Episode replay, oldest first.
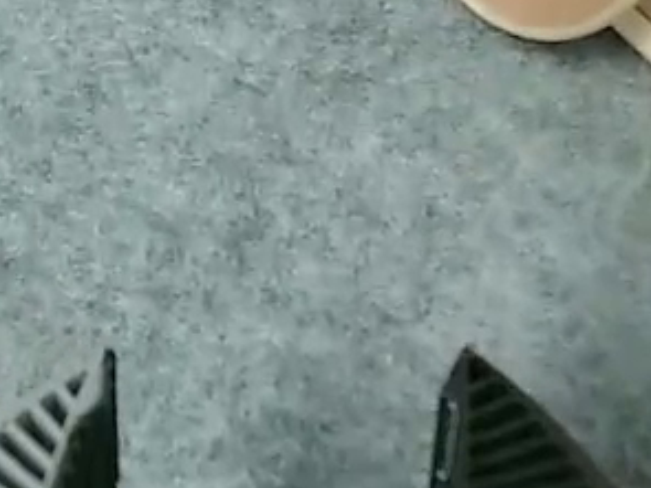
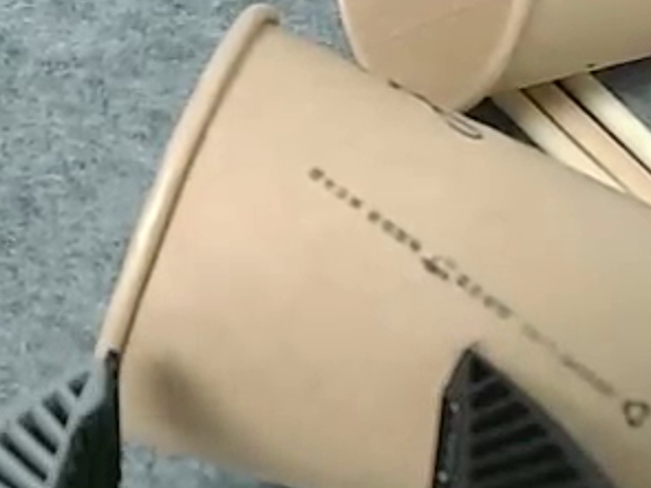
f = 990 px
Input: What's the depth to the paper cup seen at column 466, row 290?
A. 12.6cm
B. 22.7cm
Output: A
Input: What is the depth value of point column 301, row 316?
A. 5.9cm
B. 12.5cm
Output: B
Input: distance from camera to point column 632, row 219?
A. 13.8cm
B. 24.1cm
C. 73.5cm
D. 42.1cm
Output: A
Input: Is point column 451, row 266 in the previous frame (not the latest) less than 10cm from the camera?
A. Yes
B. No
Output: B
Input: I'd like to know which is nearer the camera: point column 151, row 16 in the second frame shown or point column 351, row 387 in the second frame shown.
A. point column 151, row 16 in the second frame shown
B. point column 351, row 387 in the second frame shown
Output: B
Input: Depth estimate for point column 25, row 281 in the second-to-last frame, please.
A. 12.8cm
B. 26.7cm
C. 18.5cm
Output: C
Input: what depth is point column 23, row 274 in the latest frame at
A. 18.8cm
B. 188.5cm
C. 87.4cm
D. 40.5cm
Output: A
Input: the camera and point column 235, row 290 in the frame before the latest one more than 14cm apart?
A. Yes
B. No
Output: A
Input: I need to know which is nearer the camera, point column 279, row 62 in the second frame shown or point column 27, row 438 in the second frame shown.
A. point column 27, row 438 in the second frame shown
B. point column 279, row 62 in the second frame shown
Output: A
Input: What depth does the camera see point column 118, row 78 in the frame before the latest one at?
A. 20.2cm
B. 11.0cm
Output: A
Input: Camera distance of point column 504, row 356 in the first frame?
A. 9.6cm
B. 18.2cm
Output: B
